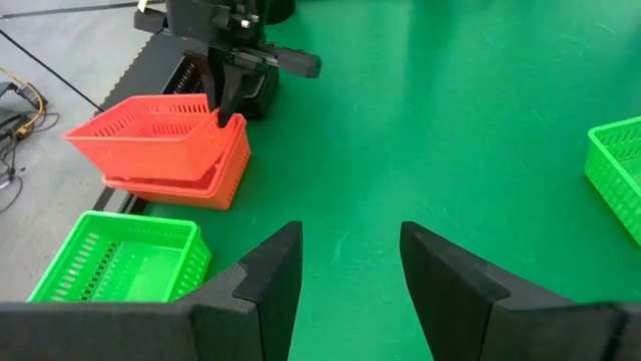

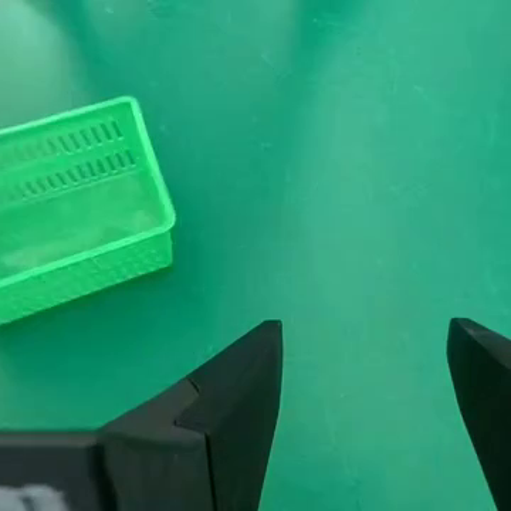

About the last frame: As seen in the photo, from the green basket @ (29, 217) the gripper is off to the right.
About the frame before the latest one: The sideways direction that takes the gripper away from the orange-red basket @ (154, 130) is right.
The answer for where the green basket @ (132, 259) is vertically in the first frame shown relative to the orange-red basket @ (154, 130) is down.
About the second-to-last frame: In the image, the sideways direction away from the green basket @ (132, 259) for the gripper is right.
